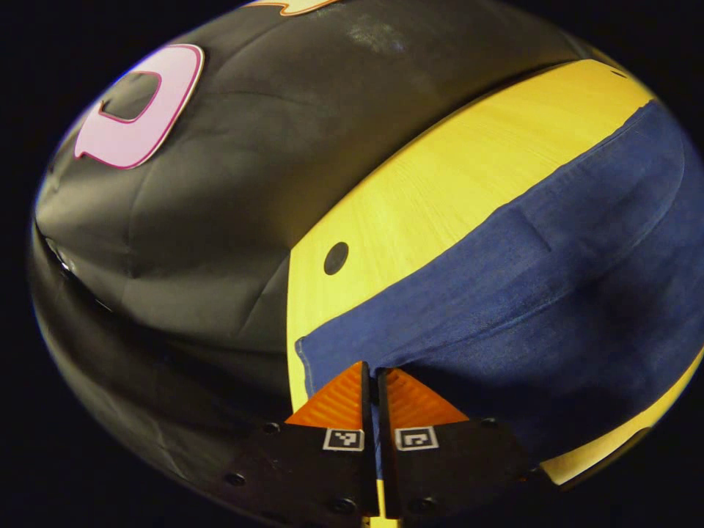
depth of point (236, 266) ... 49.7 centimetres
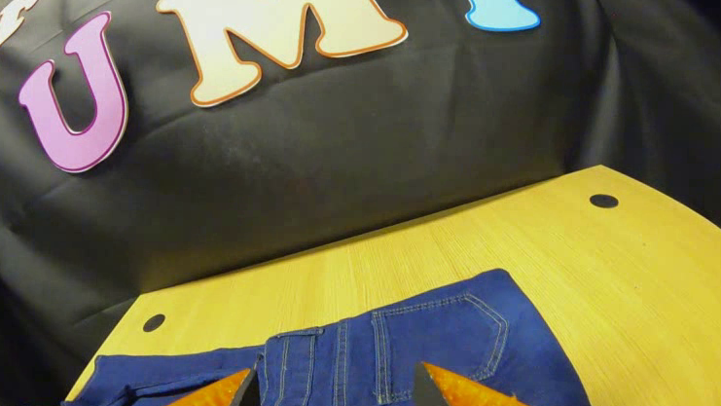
depth of point (415, 191) ... 53.2 centimetres
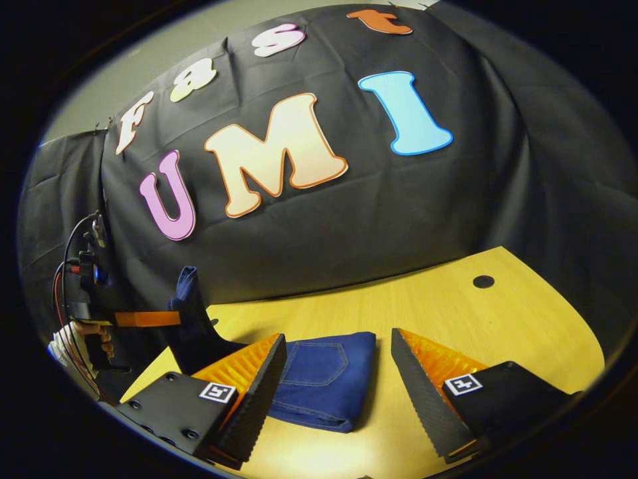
depth of point (432, 129) ... 41.1 centimetres
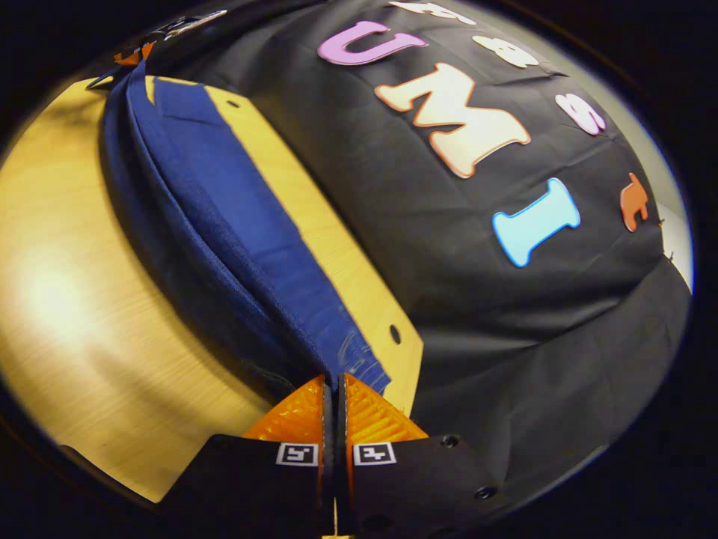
depth of point (287, 195) ... 47.9 centimetres
